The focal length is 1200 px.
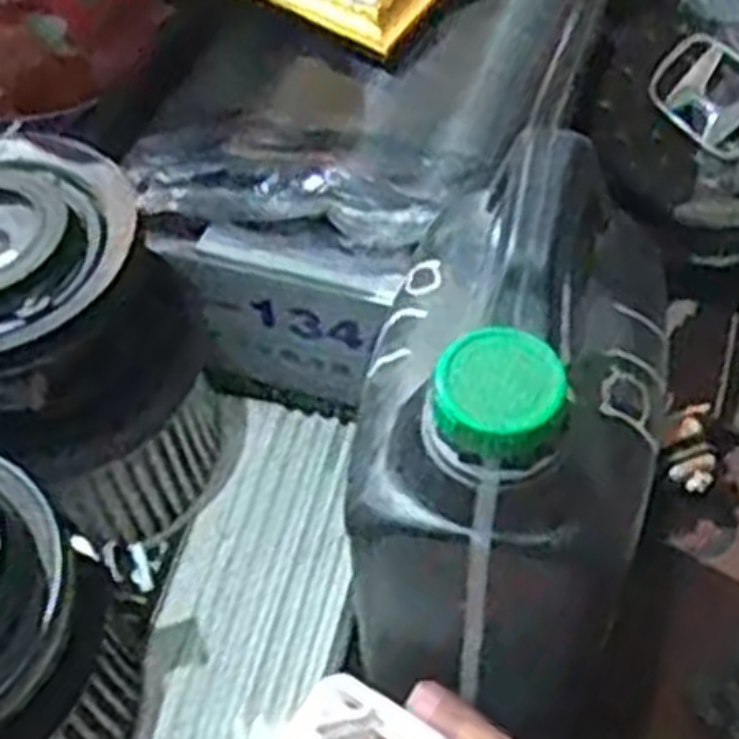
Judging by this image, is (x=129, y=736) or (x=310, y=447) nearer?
(x=129, y=736)

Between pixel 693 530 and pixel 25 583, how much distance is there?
1.307 feet

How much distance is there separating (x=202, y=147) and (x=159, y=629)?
0.261 m

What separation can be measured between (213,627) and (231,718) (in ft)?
0.164

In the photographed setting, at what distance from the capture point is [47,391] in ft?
1.967

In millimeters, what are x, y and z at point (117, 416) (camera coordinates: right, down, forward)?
(-123, 23, 611)

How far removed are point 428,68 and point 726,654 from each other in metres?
0.367

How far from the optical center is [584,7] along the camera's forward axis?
74.8 centimetres

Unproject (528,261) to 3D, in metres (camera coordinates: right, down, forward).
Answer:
(0.060, -0.040, 0.443)

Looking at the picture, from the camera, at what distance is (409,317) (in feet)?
1.647

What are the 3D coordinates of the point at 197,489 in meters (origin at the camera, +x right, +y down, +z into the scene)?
(-0.097, 0.068, 0.700)

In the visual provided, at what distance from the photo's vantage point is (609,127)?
0.789 m

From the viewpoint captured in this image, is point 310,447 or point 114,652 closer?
point 114,652

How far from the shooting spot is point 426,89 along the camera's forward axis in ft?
2.165

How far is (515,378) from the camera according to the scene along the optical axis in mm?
404

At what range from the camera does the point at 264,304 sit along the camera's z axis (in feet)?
2.250

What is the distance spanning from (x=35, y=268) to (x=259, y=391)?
206 mm

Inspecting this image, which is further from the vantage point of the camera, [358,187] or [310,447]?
[310,447]

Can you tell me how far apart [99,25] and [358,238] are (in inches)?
6.70

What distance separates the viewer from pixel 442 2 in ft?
2.254

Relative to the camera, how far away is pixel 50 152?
23.82 inches
